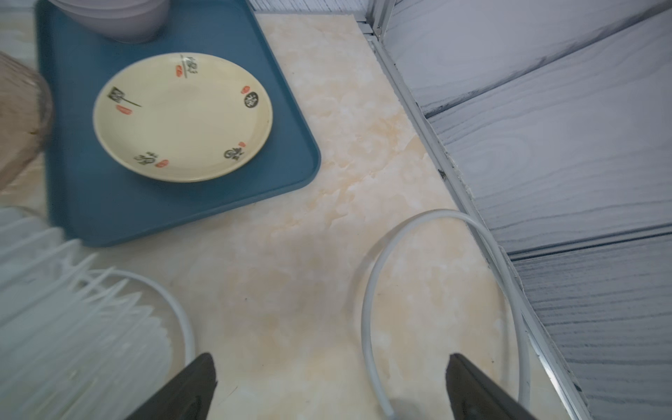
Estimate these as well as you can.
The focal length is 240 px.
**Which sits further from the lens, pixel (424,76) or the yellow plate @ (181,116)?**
pixel (424,76)

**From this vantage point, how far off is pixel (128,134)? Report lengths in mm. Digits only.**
202

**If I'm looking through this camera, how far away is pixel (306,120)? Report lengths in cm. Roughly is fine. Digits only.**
28

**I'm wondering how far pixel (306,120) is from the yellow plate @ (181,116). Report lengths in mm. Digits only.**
126

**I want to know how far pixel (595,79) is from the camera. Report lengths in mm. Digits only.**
218

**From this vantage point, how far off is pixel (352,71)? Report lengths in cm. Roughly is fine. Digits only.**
32

